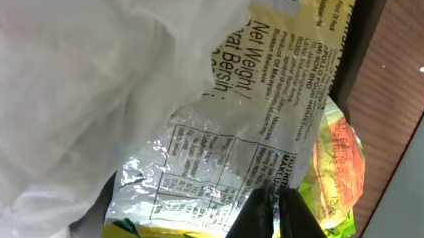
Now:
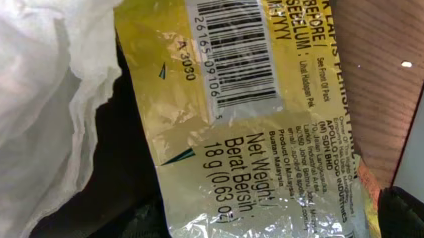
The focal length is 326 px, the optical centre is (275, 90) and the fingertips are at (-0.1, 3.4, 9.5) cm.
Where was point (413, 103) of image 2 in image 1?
[423, 105]
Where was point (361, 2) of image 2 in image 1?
[395, 7]
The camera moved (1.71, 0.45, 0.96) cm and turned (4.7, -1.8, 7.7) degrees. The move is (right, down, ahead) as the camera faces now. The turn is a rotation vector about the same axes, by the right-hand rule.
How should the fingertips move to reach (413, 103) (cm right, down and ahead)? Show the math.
Match in image 1: (423, 105)
Lens distortion: small
Without the rotation = (423, 105) rotated by (-4.7, 1.8, -7.7) degrees = (439, 111)
Parallax in x = 439 - 413 = 26 px
Pixels from centre = 439 - 275 = 164 px
Depth = (focal length · move right - pixels from centre · move ahead) / parallax = (326 · 1.71 - 164 · 0.96) / 26 = (557.46 - 157.44) / 26 = 400.02 / 26 = 15.4 cm
Right of the camera = (x - centre x) · depth / focal length = (413 - 275) · 15.4 / 326 = 6.5 cm
Down from the camera = (y - centre y) · depth / focal length = (103 - 90) · 15.4 / 326 = 0.6 cm
Offset = (right, down, depth) - fingertips = (6.5, 0.6, 15.4) - (-0.1, 3.4, 9.5) = (6.6, -2.8, 5.9) cm
Would the fingertips close on that exact spot? no
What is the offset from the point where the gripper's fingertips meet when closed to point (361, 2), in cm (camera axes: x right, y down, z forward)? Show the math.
Match in image 1: (395, 7)
Lens distortion: small
Without the rotation = (395, 7) rotated by (-4.7, 1.8, -7.7) degrees = (394, 18)
Parallax in x = 394 - 361 = 33 px
Pixels from centre = 394 - 275 = 119 px
Depth = (focal length · move right - pixels from centre · move ahead) / parallax = (326 · 1.71 - 119 · 0.96) / 33 = (557.46 - 114.24) / 33 = 443.22 / 33 = 13.4 cm
Right of the camera = (x - centre x) · depth / focal length = (361 - 275) · 13.4 / 326 = 3.5 cm
Down from the camera = (y - centre y) · depth / focal length = (2 - 90) · 13.4 / 326 = -3.6 cm
Offset = (right, down, depth) - fingertips = (3.5, -3.6, 13.4) - (-0.1, 3.4, 9.5) = (3.6, -7.0, 3.9) cm
Would the fingertips close on that exact spot? no
